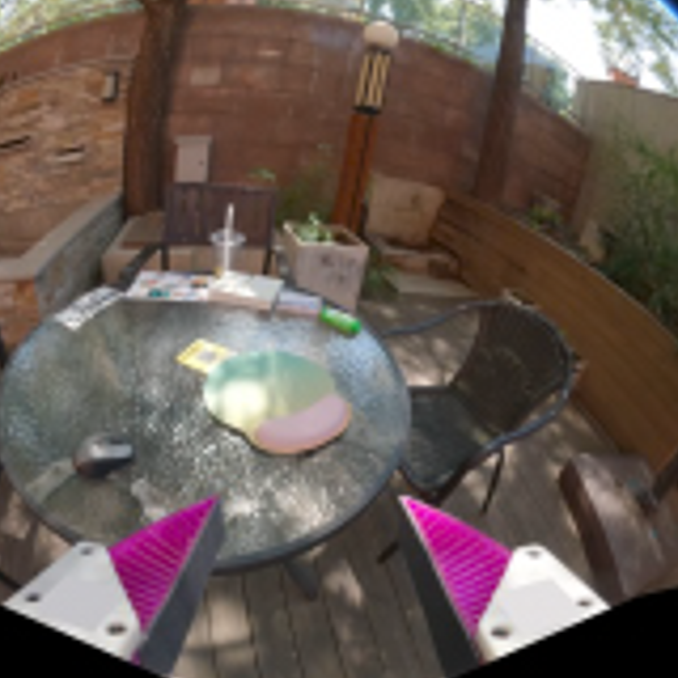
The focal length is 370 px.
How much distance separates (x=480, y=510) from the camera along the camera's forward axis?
134.1 cm

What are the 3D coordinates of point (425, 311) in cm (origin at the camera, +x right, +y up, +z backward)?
(68.0, 22.2, -284.6)

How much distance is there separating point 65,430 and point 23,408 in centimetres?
10.7

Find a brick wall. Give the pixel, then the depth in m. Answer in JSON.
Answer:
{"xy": [218, 99], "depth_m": 2.860}

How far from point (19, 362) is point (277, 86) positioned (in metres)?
3.496

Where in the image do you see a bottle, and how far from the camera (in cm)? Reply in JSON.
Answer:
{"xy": [226, 243], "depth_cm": 88.3}

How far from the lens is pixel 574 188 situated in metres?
4.379

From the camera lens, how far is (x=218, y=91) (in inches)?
110.69

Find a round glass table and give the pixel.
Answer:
[91,383]

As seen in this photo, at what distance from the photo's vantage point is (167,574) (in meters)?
0.083

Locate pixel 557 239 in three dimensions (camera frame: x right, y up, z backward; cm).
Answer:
(225.4, 105.8, -322.9)

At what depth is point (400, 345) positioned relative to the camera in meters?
2.297

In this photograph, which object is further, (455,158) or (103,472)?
(455,158)

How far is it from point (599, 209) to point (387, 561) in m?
5.444

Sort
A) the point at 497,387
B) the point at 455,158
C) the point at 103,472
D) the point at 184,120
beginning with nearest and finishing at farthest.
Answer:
the point at 103,472, the point at 497,387, the point at 184,120, the point at 455,158

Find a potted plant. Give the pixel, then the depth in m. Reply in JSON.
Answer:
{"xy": [328, 269], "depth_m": 2.157}

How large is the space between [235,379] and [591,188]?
5875 millimetres

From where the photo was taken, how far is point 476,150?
3775 millimetres

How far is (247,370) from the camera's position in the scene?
2.100 feet

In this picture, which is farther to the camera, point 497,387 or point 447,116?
point 447,116

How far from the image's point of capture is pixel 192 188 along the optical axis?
1379 mm
